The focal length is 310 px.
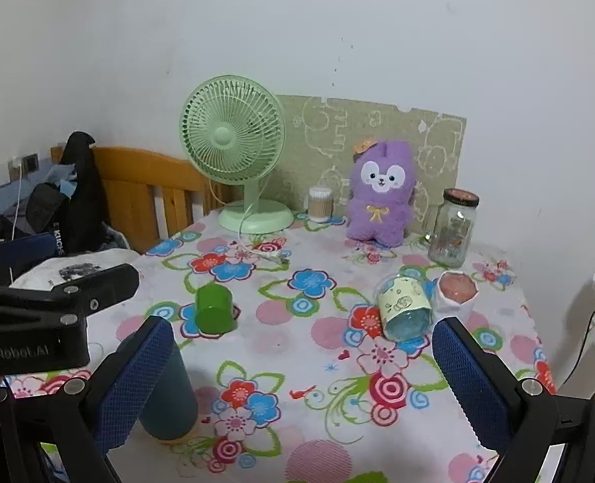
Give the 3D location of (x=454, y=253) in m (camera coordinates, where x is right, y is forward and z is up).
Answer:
(0.295, 0.537, -0.025)

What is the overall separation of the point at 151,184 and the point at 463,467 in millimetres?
991

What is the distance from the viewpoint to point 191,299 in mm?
447

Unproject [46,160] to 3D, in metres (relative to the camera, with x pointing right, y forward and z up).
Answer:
(-1.137, 1.042, 0.352)

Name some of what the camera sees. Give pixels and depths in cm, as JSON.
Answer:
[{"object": "pale cup", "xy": [403, 307], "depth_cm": 35.8}, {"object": "white bowl", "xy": [457, 292], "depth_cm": 36.5}]

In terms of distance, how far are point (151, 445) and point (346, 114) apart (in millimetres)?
687

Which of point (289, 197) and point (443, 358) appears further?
point (289, 197)

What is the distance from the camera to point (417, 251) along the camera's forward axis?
616 millimetres

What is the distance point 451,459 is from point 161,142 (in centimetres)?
98.0

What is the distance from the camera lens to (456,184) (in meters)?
0.623

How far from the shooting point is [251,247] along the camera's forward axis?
602mm

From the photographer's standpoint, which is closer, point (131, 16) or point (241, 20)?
point (241, 20)

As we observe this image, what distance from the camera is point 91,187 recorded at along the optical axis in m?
0.882

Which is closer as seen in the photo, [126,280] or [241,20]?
[126,280]

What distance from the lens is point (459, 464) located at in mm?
214

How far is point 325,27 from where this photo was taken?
1.887 feet

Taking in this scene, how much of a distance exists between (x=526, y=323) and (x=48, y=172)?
1.513 m

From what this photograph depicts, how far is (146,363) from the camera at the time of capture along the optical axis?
8.4 centimetres
